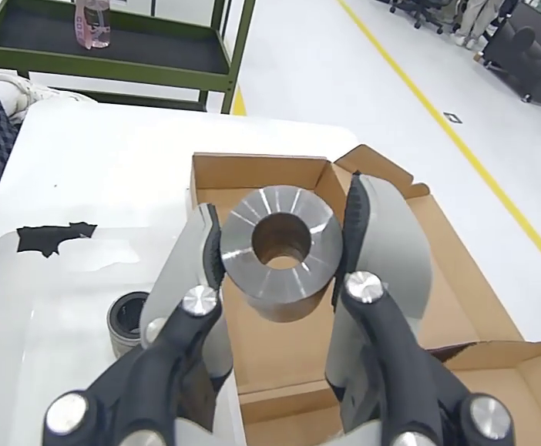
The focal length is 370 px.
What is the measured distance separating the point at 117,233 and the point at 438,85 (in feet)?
8.907

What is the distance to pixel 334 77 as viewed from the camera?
2.190 meters

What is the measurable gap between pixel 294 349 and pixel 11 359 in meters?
0.285

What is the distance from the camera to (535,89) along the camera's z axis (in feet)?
8.789

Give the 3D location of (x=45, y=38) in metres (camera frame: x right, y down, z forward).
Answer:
(-0.639, -0.519, 1.023)

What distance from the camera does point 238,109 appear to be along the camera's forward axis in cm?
173.2

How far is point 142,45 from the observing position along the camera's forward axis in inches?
44.73

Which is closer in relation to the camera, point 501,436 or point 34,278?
point 501,436

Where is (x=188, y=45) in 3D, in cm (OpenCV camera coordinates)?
(-27.9, -58.6, 119.9)

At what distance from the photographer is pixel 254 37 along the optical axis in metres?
2.291

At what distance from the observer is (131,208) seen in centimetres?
51.5

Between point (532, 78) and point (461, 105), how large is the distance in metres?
0.906

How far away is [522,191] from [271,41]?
1.753 metres

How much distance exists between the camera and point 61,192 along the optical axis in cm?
50.5

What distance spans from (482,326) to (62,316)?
1.801 ft

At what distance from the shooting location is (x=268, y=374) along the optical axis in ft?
1.330

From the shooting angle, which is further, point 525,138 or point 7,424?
point 525,138

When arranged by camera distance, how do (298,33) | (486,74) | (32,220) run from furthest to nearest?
(486,74) → (298,33) → (32,220)

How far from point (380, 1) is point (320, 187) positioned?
3868mm

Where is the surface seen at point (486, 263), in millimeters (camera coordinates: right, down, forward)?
(873, 166, 1436)

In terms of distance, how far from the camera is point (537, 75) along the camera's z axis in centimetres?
263.0

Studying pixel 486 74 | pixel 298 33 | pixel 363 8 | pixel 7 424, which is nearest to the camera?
pixel 7 424

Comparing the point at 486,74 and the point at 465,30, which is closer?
the point at 486,74
